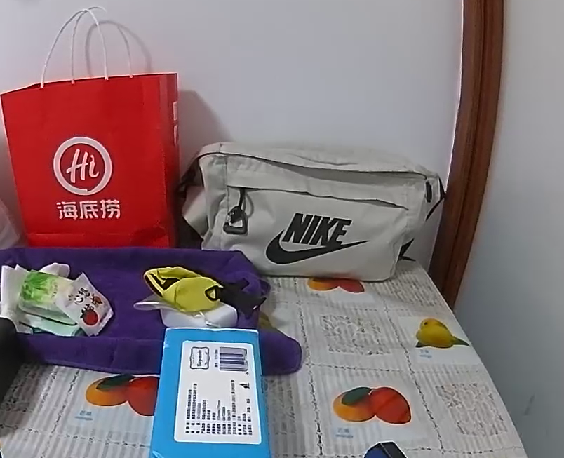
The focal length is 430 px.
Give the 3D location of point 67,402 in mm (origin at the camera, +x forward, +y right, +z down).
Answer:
(352, -204, 164)

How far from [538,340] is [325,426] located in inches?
15.26

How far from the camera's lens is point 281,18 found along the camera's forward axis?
0.628 metres

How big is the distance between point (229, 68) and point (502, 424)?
0.607 metres

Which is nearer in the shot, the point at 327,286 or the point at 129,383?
the point at 129,383

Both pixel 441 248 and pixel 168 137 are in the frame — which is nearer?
pixel 168 137

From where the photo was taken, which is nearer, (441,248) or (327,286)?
(327,286)

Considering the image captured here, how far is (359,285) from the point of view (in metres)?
0.627

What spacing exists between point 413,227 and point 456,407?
29.0 centimetres

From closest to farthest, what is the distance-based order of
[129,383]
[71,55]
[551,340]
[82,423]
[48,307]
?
[82,423], [129,383], [48,307], [551,340], [71,55]

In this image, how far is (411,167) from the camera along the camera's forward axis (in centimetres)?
62.3

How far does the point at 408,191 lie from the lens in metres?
0.631

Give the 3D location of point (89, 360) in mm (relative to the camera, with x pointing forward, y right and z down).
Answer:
(393, -195, 132)

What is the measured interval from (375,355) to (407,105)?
43.8cm

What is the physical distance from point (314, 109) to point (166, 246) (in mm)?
324

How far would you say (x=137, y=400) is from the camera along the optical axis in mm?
372

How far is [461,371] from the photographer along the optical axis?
0.472m

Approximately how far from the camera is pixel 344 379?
0.439 meters

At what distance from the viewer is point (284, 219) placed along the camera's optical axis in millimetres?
587

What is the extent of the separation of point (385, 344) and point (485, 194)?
378 mm

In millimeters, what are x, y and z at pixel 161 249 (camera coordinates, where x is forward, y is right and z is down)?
(585, -167, 27)

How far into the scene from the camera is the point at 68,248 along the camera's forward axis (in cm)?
56.3

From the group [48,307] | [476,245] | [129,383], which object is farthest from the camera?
[476,245]
